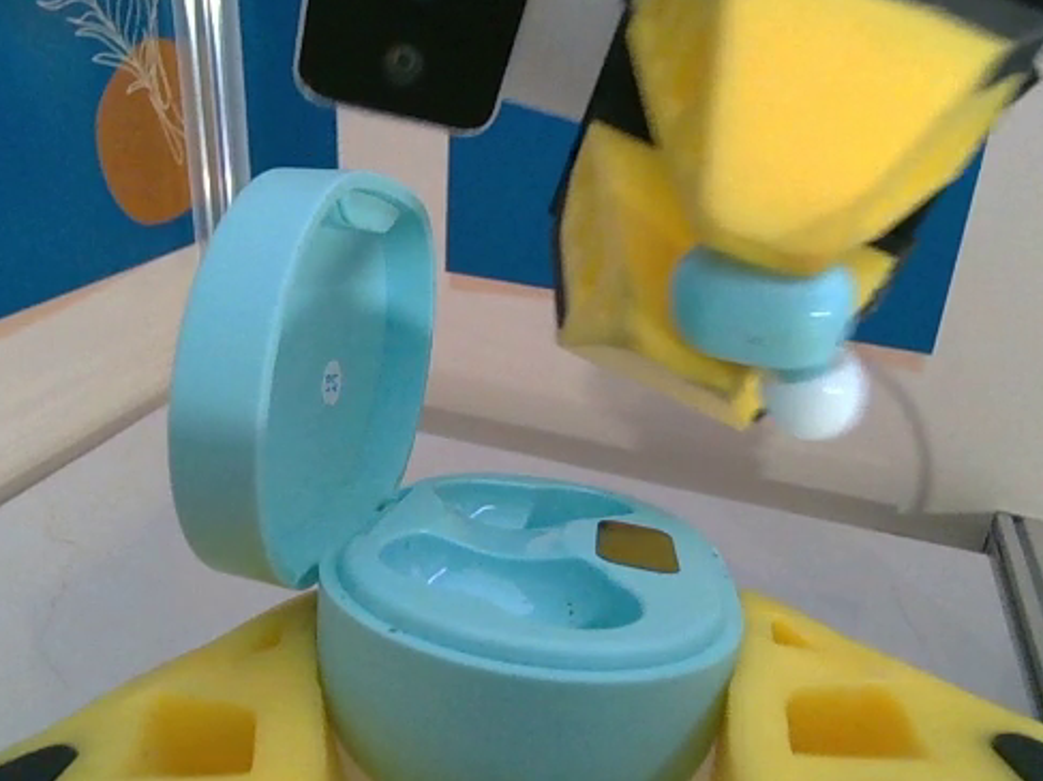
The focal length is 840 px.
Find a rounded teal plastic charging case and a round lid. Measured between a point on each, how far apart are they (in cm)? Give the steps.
Rounded teal plastic charging case: pixel (530, 638), depth ≈ 6.8 cm
Round lid: pixel (307, 330), depth ≈ 8.7 cm
Offset across the image ≈ 3.4 cm
Depth offset = 8.7 - 6.8 = 1.9 cm
Total distance = √(offset across the image² + depth offset²) = √(3.4² + 1.9²) = 3.9 cm
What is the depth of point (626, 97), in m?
0.159
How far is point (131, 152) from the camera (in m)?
0.724
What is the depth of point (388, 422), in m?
0.108
